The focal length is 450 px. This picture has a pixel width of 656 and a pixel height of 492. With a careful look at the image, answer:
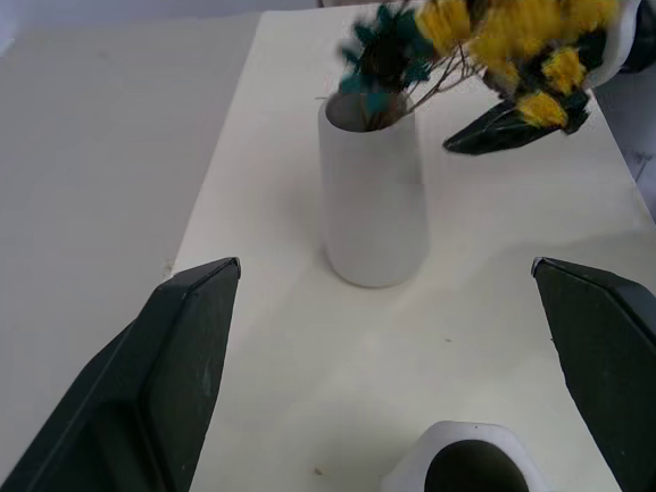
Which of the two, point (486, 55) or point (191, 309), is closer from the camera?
point (191, 309)

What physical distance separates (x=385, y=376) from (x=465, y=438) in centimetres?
16.2

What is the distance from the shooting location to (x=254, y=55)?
1.958 ft

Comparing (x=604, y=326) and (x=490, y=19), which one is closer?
(x=604, y=326)

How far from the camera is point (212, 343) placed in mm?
85

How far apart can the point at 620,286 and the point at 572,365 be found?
0.022 m

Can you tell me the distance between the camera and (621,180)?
37.8 centimetres

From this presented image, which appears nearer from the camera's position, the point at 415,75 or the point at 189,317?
the point at 189,317

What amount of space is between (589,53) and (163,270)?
345 mm

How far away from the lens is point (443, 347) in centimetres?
31.0

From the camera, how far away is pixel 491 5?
0.163 meters

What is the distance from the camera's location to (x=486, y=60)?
0.173 metres

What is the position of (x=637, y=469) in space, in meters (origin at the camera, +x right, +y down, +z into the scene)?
(0.049, 0.036, 0.069)

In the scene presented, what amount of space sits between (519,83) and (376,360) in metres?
0.201

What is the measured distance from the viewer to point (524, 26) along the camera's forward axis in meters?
0.159

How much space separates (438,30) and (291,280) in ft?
0.744

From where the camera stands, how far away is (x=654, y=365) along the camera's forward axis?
0.064m

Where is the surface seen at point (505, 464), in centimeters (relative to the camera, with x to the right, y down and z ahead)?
(5.5, 6.8, 13.8)

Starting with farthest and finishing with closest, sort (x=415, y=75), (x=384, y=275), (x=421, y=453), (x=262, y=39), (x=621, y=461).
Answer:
1. (x=262, y=39)
2. (x=384, y=275)
3. (x=415, y=75)
4. (x=421, y=453)
5. (x=621, y=461)

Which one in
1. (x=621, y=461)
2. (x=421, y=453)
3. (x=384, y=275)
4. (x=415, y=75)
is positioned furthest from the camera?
(x=384, y=275)

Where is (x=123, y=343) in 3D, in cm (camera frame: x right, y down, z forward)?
(-3.0, 1.5, 6.7)

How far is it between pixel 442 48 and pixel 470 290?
0.197m

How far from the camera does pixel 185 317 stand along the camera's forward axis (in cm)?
7.3
